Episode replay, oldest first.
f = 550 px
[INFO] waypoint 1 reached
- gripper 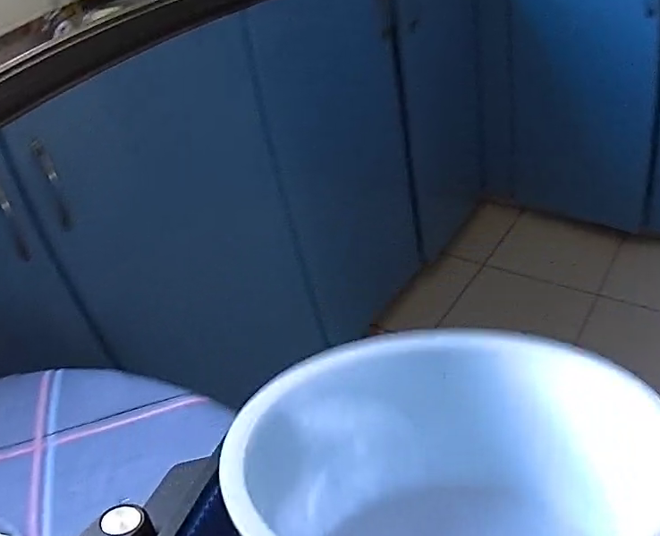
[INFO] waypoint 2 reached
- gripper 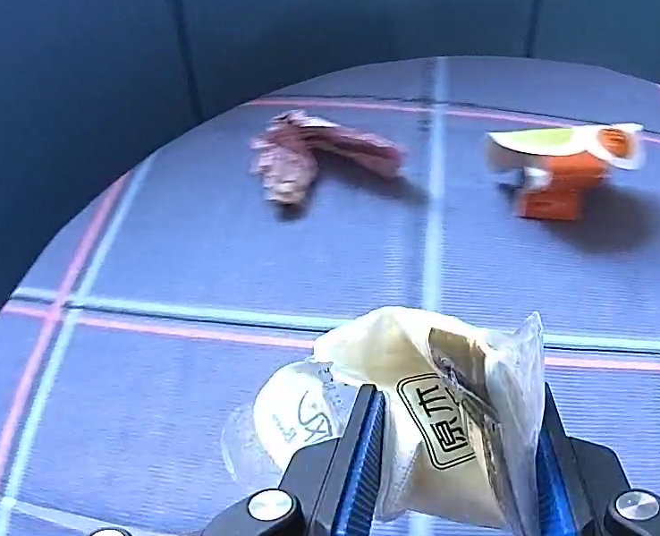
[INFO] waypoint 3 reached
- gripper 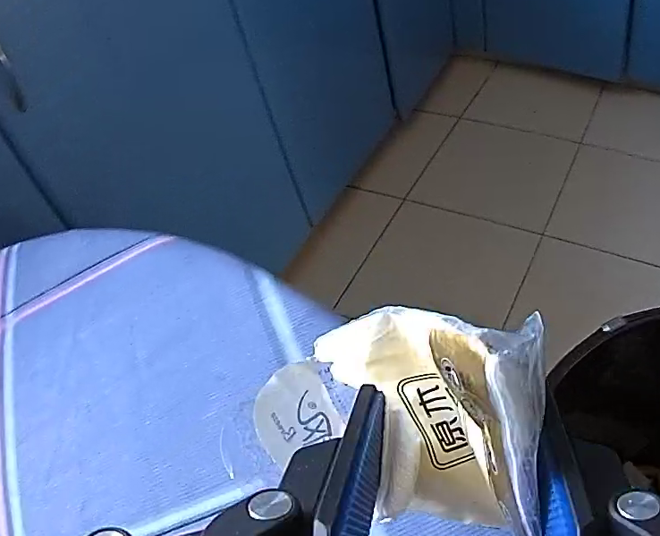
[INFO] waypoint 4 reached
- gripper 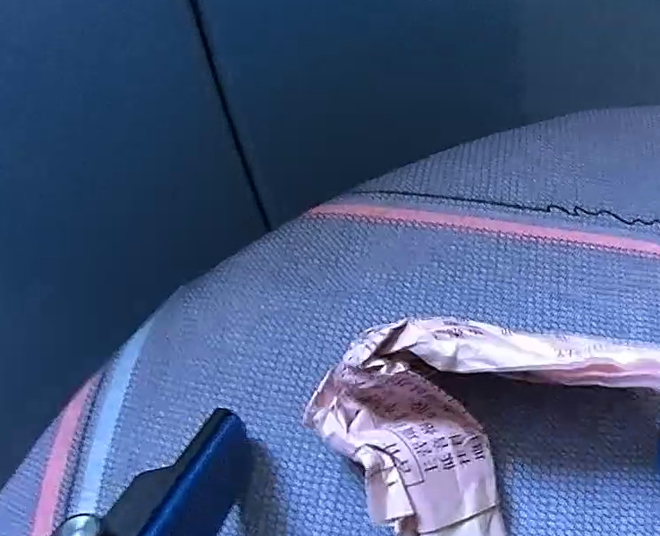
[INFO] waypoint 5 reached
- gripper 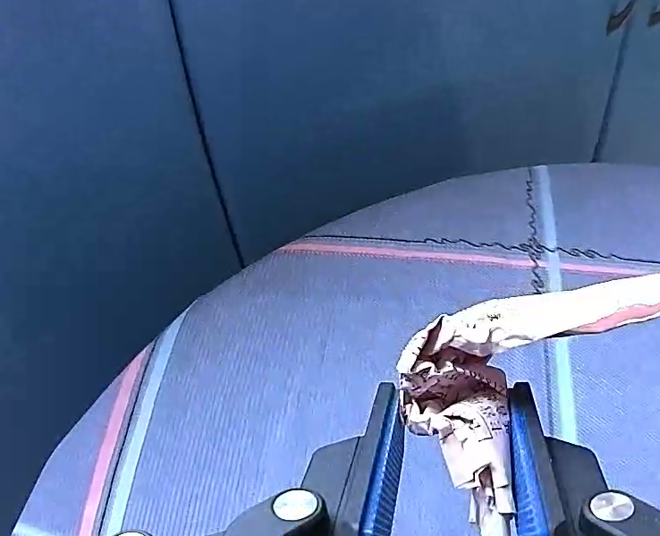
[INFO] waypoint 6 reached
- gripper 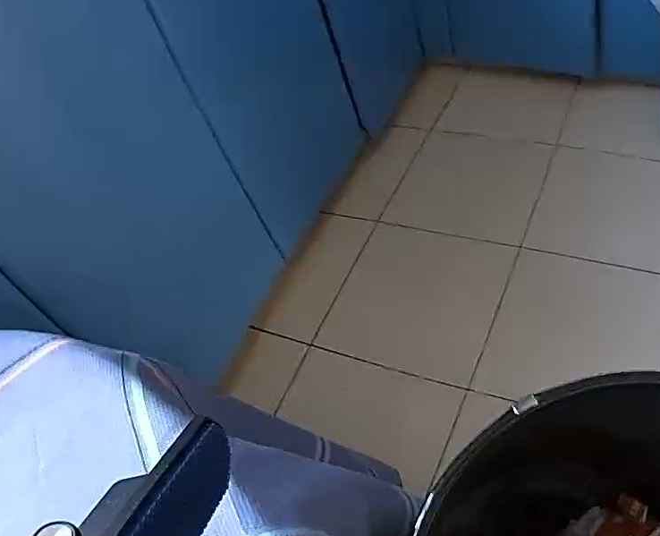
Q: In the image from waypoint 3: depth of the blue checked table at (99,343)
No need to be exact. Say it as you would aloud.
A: Twenty-six centimetres.
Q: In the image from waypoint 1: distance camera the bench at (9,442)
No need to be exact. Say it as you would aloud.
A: Thirty-four centimetres.
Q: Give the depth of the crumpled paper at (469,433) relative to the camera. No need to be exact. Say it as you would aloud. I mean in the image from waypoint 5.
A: Eleven centimetres.
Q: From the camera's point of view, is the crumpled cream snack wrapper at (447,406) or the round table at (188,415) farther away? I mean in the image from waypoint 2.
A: The round table.
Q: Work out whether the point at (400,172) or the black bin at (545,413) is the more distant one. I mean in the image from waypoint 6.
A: The point at (400,172).
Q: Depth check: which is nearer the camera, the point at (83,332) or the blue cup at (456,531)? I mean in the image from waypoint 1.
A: The blue cup at (456,531).
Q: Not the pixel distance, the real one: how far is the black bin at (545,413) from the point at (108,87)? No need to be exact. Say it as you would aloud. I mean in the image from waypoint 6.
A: Sixty-four centimetres.
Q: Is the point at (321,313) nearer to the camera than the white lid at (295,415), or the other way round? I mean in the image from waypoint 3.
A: The white lid at (295,415).
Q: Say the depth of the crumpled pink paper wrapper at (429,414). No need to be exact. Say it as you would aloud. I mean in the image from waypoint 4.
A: Ten centimetres.
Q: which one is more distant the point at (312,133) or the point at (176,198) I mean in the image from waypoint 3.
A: The point at (312,133).
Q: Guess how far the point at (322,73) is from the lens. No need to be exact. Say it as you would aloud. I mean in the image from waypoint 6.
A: One hundred four centimetres.
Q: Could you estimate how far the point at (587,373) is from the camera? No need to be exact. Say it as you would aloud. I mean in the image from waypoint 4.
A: Nine centimetres.
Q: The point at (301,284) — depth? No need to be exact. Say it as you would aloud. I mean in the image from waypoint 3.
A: One hundred six centimetres.
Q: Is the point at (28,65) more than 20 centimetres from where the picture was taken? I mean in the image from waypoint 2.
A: Yep.
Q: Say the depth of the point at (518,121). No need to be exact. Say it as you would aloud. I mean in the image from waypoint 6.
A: One hundred nineteen centimetres.
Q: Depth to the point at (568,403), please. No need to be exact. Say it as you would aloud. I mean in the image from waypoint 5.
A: Nineteen centimetres.
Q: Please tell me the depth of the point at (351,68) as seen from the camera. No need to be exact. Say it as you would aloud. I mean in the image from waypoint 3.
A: One hundred three centimetres.
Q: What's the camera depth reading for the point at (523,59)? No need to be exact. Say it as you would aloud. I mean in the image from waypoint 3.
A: One hundred thirty-one centimetres.
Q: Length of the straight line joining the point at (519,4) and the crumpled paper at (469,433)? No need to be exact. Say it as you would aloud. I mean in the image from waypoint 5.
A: Thirty-three centimetres.
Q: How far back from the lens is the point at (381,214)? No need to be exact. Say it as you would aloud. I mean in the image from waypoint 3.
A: One hundred twelve centimetres.
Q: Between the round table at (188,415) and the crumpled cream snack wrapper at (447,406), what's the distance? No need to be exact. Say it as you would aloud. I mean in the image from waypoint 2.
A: Thirteen centimetres.
